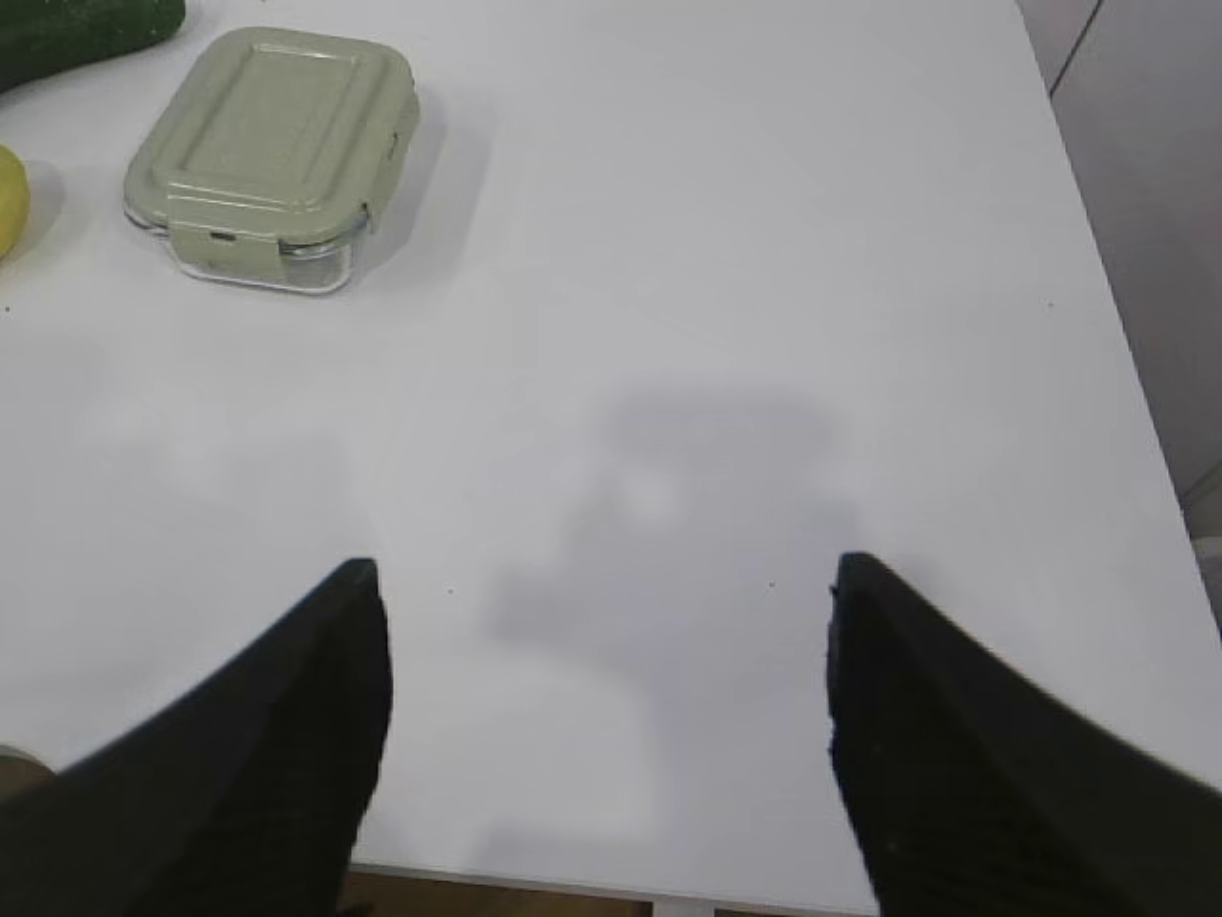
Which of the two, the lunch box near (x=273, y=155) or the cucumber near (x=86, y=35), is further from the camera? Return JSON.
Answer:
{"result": "cucumber"}
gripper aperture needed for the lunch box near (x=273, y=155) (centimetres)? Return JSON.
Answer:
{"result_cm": 10.7}
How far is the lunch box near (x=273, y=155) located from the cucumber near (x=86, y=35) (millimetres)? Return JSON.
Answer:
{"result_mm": 194}
